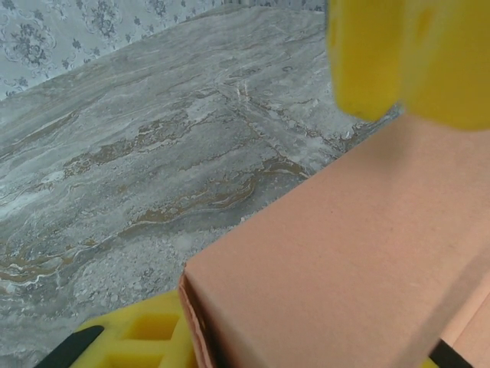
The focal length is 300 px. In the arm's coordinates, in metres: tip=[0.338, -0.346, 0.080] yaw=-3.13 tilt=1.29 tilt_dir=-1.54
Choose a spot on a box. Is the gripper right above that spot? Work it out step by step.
Box: at (351, 274)
Where the gripper would land: (252, 297)
Gap right in the image ≈ 0.025 m
Gap up in the image ≈ -0.007 m, after correcting for the viewing angle (in raw pixels, the point is above the landing spot)
Image right, in the arm's axes = (cos(yaw), sin(yaw)) = (cos(-3.13), sin(-3.13)) = (-1.000, -0.012)
Image up, in the arm's axes = (-sin(yaw), cos(yaw)) = (0.012, -1.000)
Move = gap right * image right + gap up * image up = 0.025 * (-1.000, -0.012) + (-0.007) * (0.012, -1.000) = (-0.025, 0.007) m
Goal = tip + move = (0.338, -0.346) + (-0.025, 0.007) = (0.313, -0.339) m
Length of the move = sqrt((-0.025)^2 + 0.007^2) = 0.026 m
Lined up (within 0.02 m)? 0.026 >= 0.02, so no
